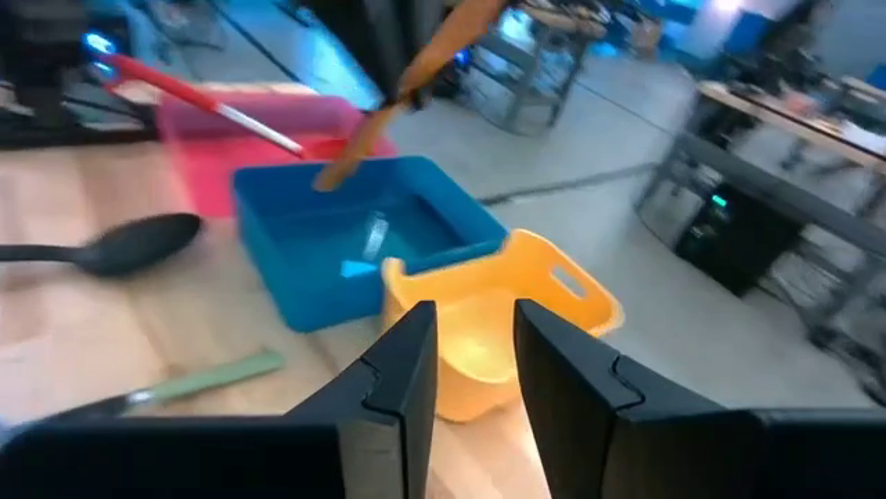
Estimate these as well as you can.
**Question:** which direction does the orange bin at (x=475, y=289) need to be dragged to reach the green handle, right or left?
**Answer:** left

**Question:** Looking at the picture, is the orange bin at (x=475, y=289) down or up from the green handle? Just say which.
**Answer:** up

